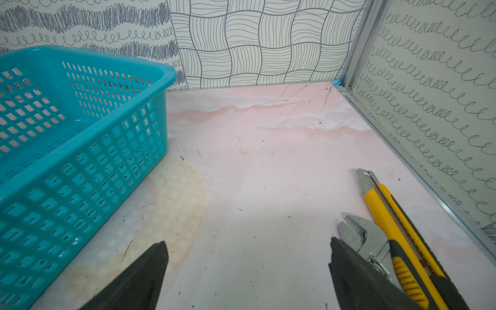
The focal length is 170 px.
Horizontal alignment with the yellow utility knife @ x=389, y=209 requires moving which way, left or right? right
Left of the end effector or right of it, where's the adjustable wrench @ x=359, y=235? right
Let me know the depth of the adjustable wrench @ x=359, y=235. [millimeters] Roughly is fine. 172 mm
